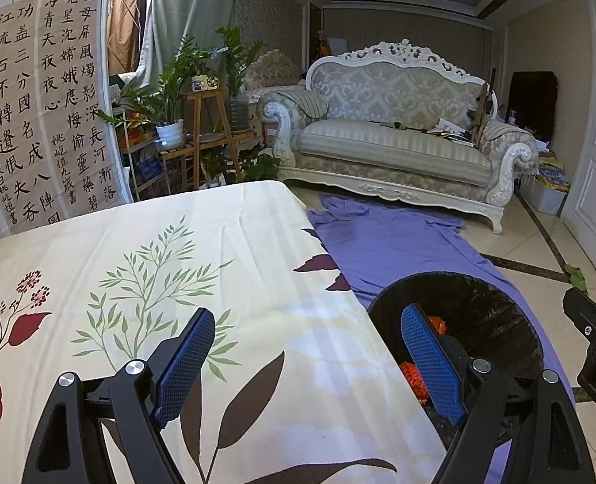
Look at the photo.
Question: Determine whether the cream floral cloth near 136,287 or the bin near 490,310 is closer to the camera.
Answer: the cream floral cloth

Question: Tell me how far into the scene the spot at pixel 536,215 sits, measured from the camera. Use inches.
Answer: 67.4 in

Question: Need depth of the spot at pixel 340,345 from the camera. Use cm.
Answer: 21.2 cm

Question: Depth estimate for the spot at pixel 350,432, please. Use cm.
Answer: 15.1 cm

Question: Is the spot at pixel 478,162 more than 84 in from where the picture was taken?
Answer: no

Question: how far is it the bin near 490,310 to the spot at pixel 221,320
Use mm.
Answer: 397 mm

